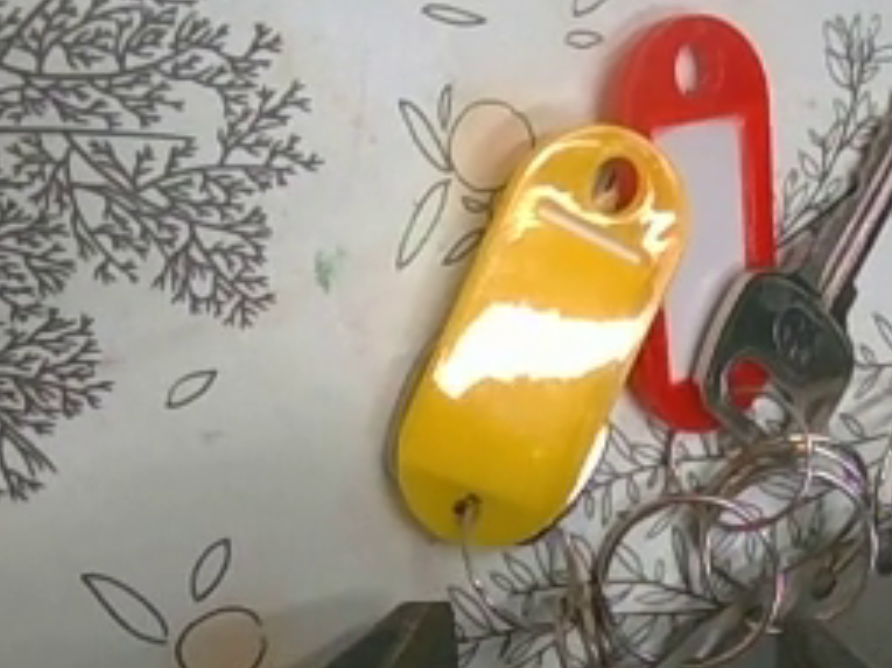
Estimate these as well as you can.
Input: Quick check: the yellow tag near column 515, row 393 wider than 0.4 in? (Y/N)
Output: Y
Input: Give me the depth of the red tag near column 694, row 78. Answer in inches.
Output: 6.2 in
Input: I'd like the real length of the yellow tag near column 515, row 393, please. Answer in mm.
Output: 49 mm
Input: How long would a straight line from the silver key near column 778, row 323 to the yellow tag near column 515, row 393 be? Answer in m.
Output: 0.038 m
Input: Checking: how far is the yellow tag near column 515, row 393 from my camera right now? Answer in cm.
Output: 14.9 cm
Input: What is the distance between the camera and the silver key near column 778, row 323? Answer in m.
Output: 0.169 m
